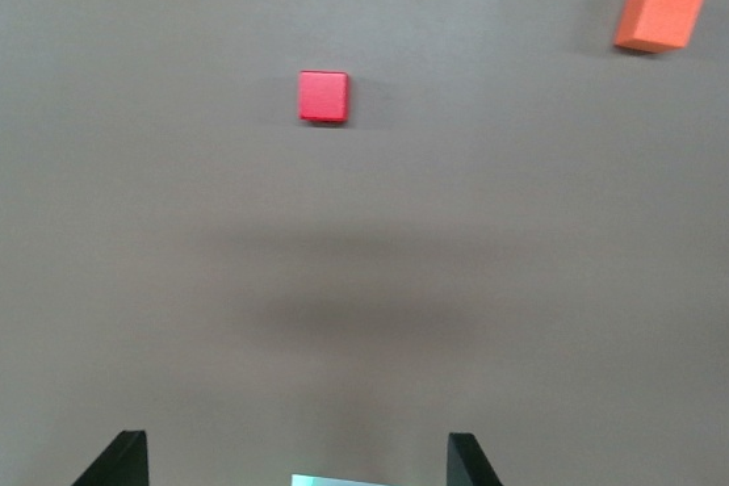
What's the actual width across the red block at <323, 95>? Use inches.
My estimate is 2.1 inches.
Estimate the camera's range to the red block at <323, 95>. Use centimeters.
Depth: 52.8 centimeters.
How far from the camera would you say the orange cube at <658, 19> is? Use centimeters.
The depth is 48.6 centimeters.
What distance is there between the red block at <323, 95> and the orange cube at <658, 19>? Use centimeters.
My estimate is 33.2 centimeters.
